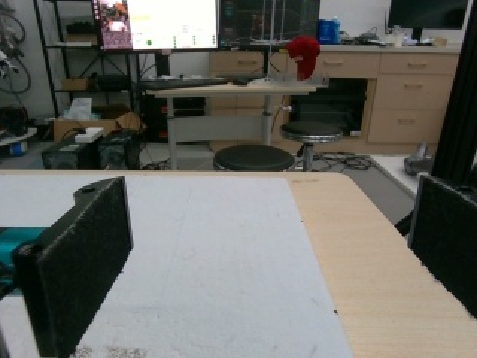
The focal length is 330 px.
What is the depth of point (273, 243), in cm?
30.1
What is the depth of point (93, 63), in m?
3.135
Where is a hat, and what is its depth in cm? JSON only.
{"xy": [304, 48], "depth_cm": 151.9}
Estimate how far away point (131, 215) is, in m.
0.348
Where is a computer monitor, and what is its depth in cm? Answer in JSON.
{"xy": [142, 26], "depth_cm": 164.3}
